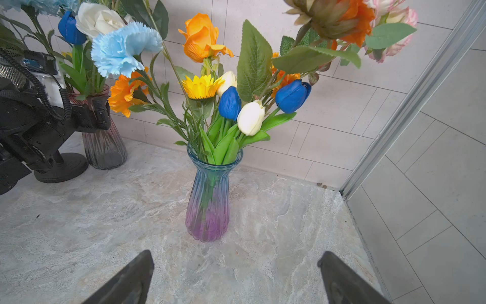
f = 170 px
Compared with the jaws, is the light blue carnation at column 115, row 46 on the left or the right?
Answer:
That's left.
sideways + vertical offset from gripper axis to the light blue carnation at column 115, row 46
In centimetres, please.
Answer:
It's 12 centimetres to the left and 11 centimetres up in the gripper's frame.
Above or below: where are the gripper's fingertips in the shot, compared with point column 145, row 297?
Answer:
In the shot, the gripper's fingertips are above point column 145, row 297.
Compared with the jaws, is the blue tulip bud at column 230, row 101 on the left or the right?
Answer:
That's left.
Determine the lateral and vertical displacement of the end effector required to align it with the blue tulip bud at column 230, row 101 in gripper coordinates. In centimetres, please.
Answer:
The in-plane displacement from the gripper axis to the blue tulip bud at column 230, row 101 amounts to 1 centimetre to the left and 5 centimetres up.
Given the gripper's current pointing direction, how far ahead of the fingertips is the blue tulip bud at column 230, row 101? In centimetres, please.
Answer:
Around 18 centimetres to go.
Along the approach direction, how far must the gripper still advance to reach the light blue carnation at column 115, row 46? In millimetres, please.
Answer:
Looks like 135 millimetres.
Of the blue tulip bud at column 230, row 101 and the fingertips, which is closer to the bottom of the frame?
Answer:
The fingertips are closer to the bottom edge than the blue tulip bud at column 230, row 101.
